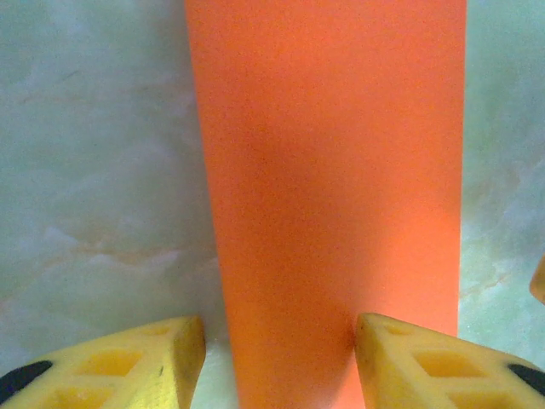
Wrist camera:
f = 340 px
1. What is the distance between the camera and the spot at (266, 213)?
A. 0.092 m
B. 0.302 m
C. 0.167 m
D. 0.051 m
A
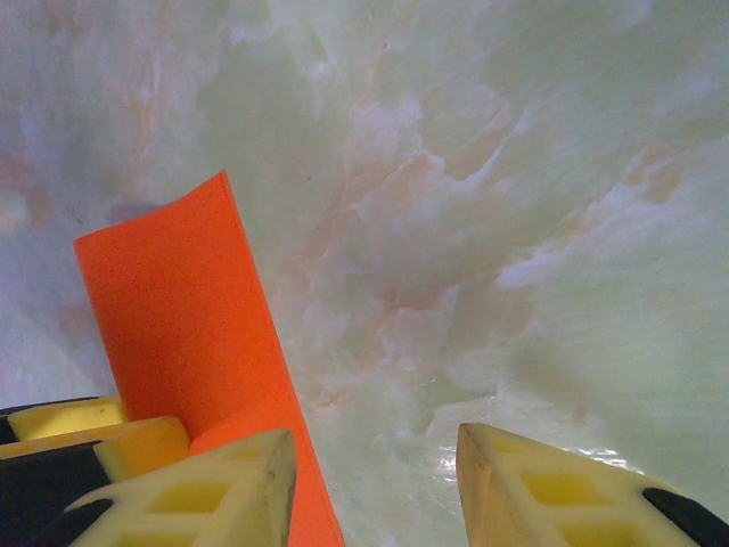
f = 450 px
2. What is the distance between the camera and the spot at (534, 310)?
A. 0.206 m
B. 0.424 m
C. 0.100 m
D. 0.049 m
C
